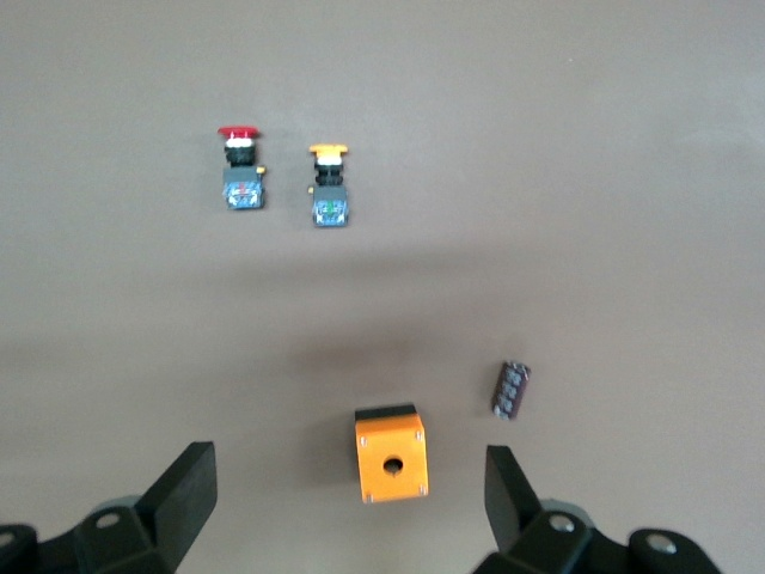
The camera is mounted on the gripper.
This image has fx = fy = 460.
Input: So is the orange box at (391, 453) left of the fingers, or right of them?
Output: right
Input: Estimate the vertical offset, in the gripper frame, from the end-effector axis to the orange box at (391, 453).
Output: 15.2 centimeters down
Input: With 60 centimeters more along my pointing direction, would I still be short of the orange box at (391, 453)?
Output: No
